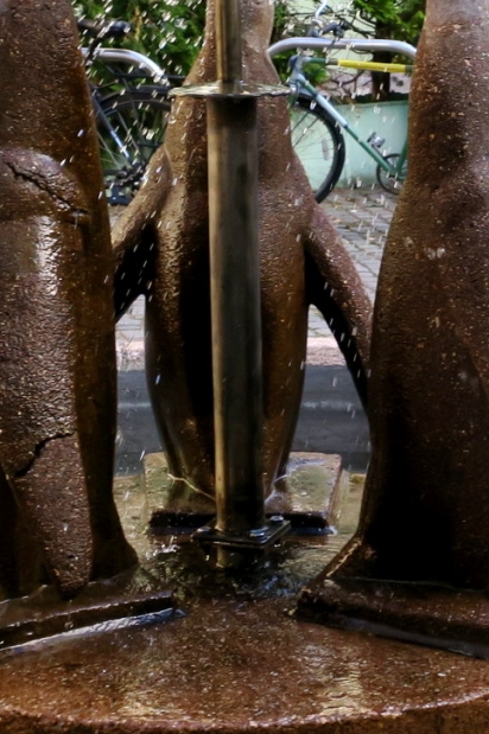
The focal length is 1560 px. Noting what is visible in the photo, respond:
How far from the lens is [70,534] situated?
281 centimetres

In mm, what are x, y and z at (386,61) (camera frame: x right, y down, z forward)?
(990, -2134, 10789)

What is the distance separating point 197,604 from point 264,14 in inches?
53.4

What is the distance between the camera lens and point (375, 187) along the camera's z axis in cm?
1060

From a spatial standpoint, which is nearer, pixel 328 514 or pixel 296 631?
pixel 296 631

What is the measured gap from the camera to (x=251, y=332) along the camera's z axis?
10.0 feet

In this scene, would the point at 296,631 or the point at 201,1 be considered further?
the point at 201,1

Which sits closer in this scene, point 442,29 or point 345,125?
point 442,29

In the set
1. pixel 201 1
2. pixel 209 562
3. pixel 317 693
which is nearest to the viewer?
pixel 317 693

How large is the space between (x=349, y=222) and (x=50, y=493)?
7.00 metres

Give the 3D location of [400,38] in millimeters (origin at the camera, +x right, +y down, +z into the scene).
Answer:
(1098, -2309, 10866)

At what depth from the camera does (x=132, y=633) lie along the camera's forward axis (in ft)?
9.41

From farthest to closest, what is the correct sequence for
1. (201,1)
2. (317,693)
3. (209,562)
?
(201,1), (209,562), (317,693)

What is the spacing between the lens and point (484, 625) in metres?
2.74

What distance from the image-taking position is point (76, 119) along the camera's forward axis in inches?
112

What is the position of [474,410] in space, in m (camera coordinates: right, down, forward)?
(0.41, 0.08, 2.81)

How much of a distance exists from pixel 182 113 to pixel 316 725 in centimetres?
154

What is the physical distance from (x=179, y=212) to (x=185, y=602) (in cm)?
90

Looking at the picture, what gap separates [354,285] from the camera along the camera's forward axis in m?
3.48

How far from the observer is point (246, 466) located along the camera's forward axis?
311 cm

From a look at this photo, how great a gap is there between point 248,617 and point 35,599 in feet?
1.34

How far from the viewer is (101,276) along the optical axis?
2917 mm

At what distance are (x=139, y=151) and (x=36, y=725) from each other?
21.5 ft
